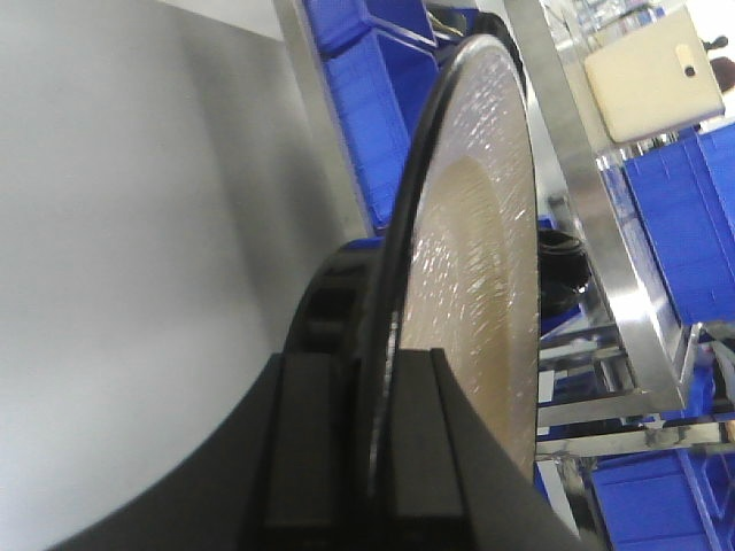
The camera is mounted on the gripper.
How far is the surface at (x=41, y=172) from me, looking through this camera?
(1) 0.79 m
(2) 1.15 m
2
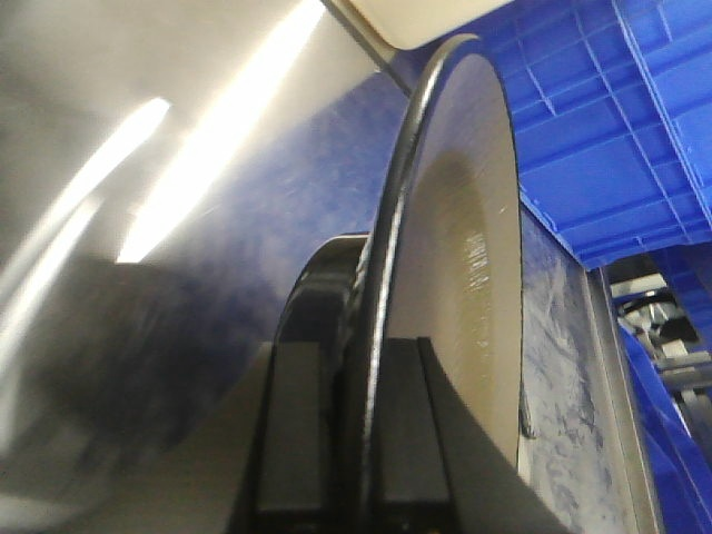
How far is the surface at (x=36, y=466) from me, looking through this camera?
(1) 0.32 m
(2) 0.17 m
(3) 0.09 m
2
